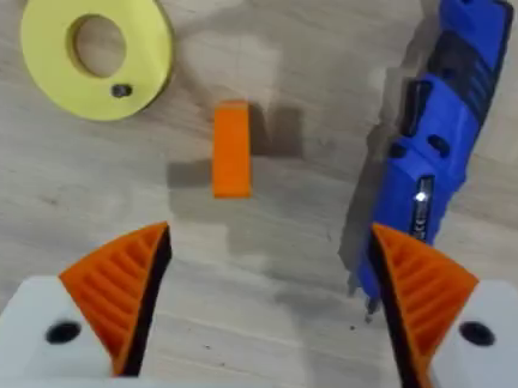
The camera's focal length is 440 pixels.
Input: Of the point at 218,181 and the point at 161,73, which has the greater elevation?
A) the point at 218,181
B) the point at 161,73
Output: A)
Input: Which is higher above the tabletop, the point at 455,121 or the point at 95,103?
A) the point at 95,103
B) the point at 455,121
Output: B)
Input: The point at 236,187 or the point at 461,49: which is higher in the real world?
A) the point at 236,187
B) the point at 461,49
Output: A)
